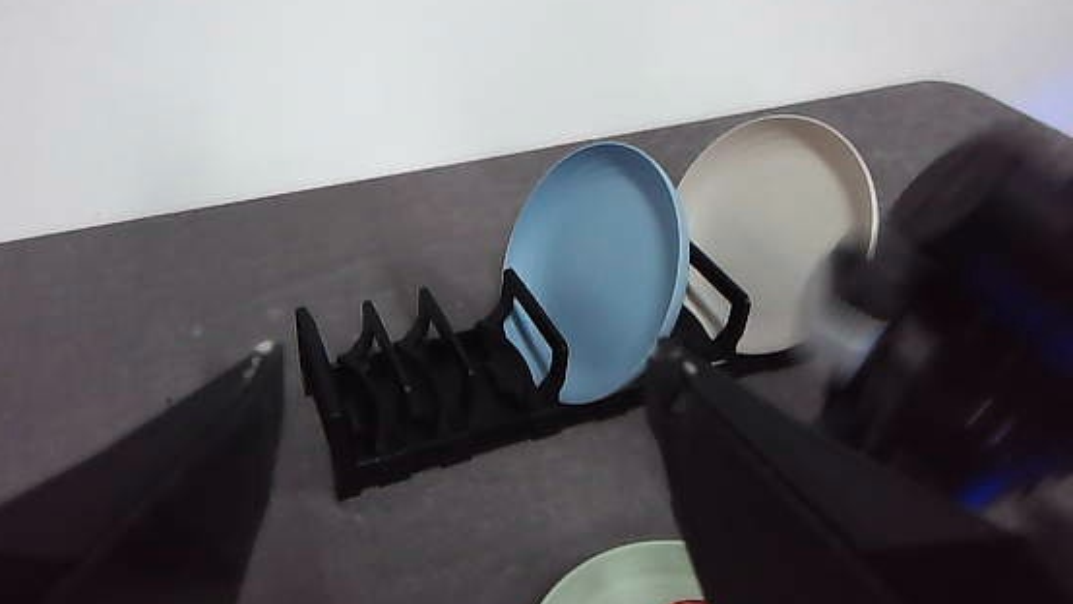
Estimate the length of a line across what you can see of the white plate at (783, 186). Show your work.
Physical size ≈ 14.8 cm
Edge pixels: (710, 258), (873, 191)
Size in the image = √((873 - 710)² + (258 - 191)²) = 176 px
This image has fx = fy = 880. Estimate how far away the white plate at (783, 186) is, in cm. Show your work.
Depth = focal length · physical size / size in the image = 880 · 14.8 / 176 = 74.0 cm
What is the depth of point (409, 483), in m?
0.62
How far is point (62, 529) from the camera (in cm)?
8.0
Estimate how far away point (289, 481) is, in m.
0.62
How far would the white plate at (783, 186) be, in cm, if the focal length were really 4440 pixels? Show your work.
Depth = focal length · physical size / size in the image = 4440 · 14.8 / 176 = 373.4 cm
